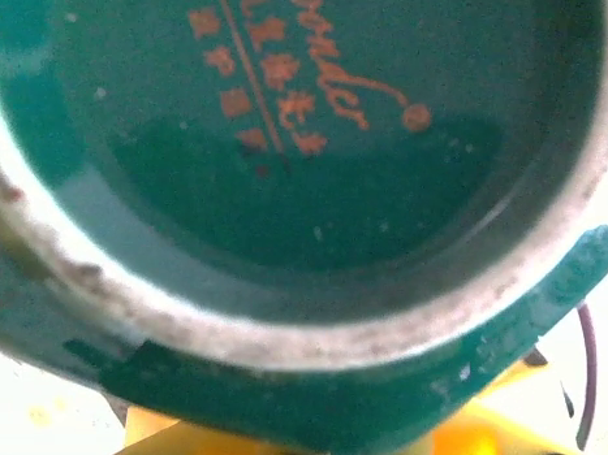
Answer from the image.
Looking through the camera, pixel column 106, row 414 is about 68.7 centimetres away.
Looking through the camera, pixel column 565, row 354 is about 71.7 centimetres away.
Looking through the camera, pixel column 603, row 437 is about 72.0 centimetres away.
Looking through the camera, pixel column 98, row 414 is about 67.3 centimetres away.
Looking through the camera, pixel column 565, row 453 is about 6.3 centimetres away.
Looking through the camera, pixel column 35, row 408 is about 57.8 centimetres away.
